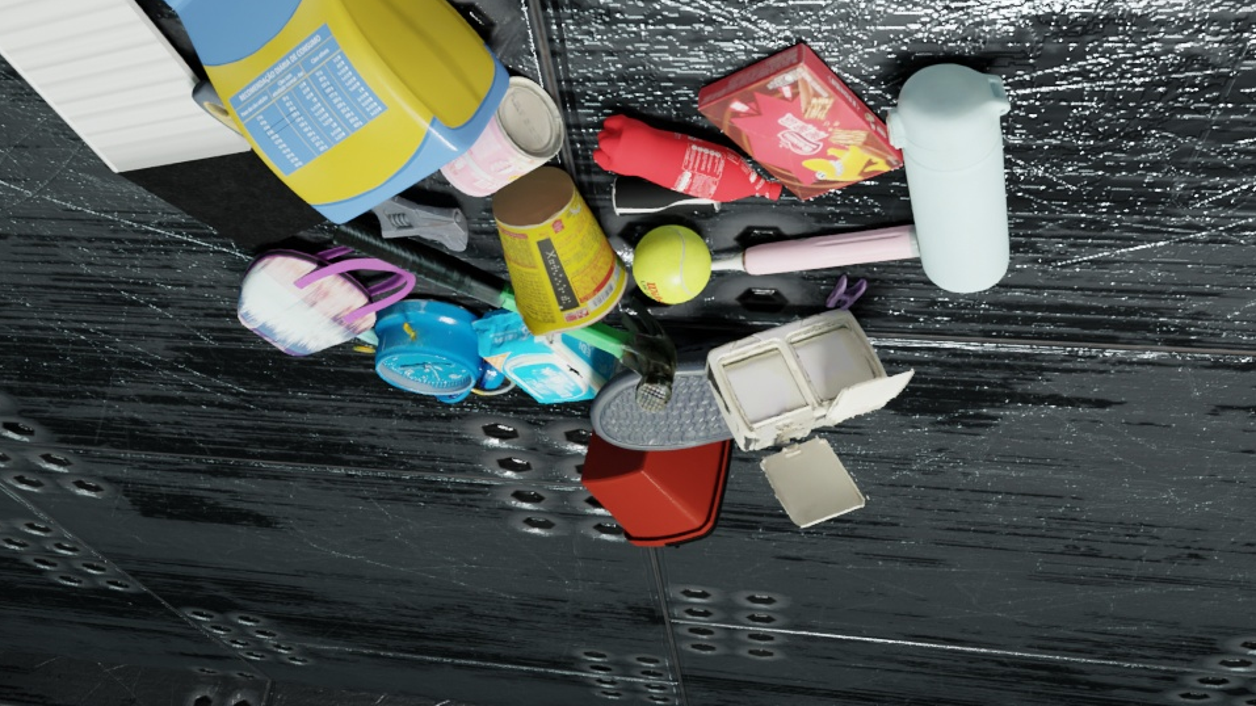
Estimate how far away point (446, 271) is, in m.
1.044
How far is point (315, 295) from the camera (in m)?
1.093
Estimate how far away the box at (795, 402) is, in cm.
101.8
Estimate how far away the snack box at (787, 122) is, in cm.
86.2
